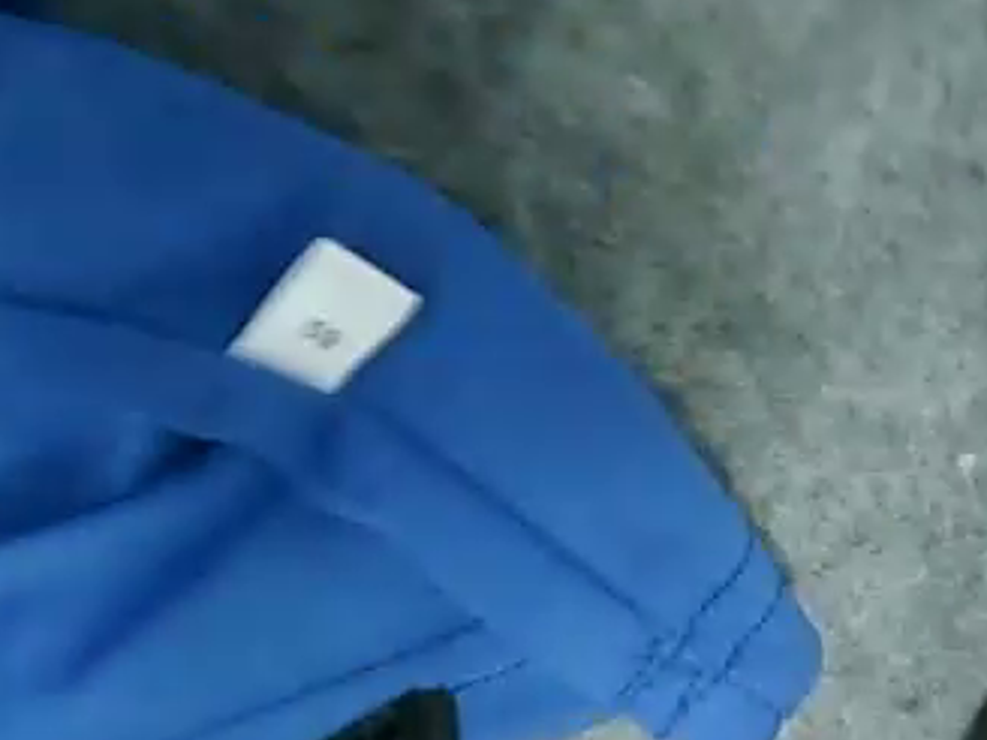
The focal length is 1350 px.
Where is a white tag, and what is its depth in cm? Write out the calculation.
Pixel: (326, 329)
Edges: (288, 375), (371, 264)
Apparent span = √((371 - 288)² + (375 - 264)²) = 139 px
Actual span ≈ 1.7 cm
Depth = focal length × actual span / apparent span = 1350 × 1.7 / 139 = 16.5 cm
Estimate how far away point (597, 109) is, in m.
0.174
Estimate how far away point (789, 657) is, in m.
0.176
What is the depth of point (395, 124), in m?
0.175
